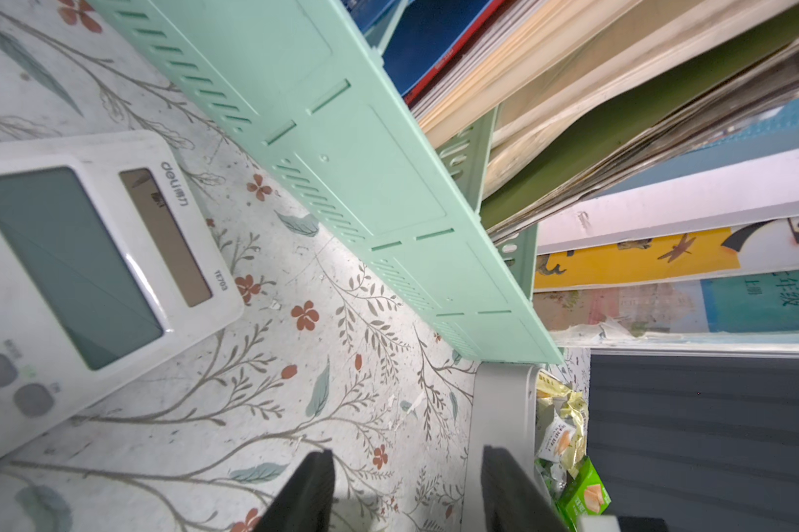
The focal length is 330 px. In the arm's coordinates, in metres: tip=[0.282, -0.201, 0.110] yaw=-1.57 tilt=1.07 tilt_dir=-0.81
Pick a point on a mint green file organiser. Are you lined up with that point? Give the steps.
Mint green file organiser: at (265, 52)
Where the gripper would land if lowered vertically: (237, 419)
Error right in the image ~ -0.029 m (measured in the arm's xy plane; from this camera angle, the point appears right of the landing spot)
Error up in the image ~ 0.131 m
Image right, in the arm's axes = (cos(yaw), sin(yaw)) = (cos(-1.57), sin(-1.57)) = (0.001, -1.000)
Image up, in the arm's axes = (-sin(yaw), cos(yaw)) = (1.000, 0.001)
Move = error right * image right + error up * image up = -0.029 * (0.001, -1.000) + 0.131 * (1.000, 0.001) = (0.131, 0.029) m
New position = tip + move = (0.282, -0.201) + (0.131, 0.029) = (0.413, -0.172) m
Length of the move = sqrt(0.131**2 + 0.029**2) = 0.134 m
Lined up (within 0.02 m)? 0.134 >= 0.02, so no
